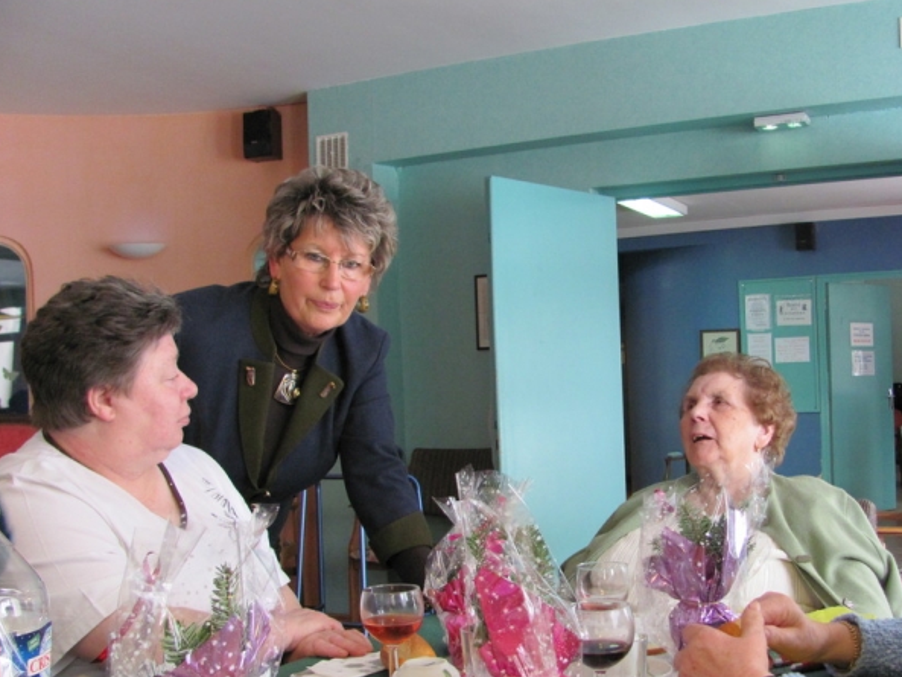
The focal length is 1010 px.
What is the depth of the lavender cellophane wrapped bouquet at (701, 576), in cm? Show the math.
Edges: (676, 486), (676, 649)
Physical span ≈ 24.9 cm
Apparent span = 649 − 486 = 163 px
Depth = focal length × physical span / apparent span = 1010 × 24.9 / 163 = 154.3 cm
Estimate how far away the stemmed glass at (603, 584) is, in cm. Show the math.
Edges: (575, 581), (631, 581)
Physical span ≈ 8.5 cm
Apparent span = 631 − 575 = 56 px
Depth = focal length × physical span / apparent span = 1010 × 8.5 / 56 = 153.3 cm
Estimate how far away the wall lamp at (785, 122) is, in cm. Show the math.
Edges: (753, 125), (810, 119)
Physical span ≈ 27.3 cm
Apparent span = √((810 − 753)² + (125 − 119)²) = 57 px
Depth = focal length × physical span / apparent span = 1010 × 27.3 / 57 = 483.7 cm
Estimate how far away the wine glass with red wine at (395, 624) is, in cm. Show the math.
Edges: (391, 583), (391, 676)
Physical span ≈ 14.3 cm
Apparent span = 676 − 583 = 93 px
Depth = focal length × physical span / apparent span = 1010 × 14.3 / 93 = 155.3 cm
